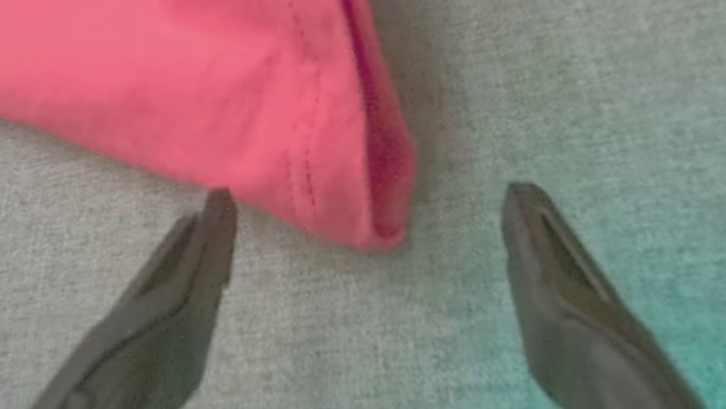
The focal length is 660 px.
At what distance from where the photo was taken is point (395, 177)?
0.390 feet

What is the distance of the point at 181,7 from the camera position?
0.477 feet

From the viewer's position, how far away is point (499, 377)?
0.110 metres

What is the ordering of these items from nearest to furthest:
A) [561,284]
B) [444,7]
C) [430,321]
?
[561,284], [430,321], [444,7]

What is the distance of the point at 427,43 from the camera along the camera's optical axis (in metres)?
0.136

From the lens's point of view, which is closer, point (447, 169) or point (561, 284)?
point (561, 284)

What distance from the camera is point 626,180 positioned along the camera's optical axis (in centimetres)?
11.2

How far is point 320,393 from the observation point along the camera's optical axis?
0.119m

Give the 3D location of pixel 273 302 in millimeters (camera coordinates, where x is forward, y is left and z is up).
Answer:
(128, 17, -18)

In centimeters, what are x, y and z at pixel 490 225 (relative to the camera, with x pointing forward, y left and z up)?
(11.8, -2.3, -0.4)

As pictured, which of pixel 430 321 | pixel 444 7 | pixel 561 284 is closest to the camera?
pixel 561 284

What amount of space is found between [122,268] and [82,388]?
7.1 centimetres

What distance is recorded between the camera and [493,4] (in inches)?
5.27

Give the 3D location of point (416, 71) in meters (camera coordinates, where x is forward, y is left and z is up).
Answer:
(0.135, -0.011, 0.027)

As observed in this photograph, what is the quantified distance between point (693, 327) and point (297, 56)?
0.080m

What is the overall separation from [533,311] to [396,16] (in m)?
0.077

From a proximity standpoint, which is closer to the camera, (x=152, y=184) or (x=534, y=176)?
(x=534, y=176)

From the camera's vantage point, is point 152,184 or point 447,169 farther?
point 152,184

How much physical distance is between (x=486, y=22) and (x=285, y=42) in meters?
0.041

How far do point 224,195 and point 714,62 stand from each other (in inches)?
3.44

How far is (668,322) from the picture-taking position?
0.103 m

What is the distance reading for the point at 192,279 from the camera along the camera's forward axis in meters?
0.091

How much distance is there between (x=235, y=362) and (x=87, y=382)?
0.053 meters
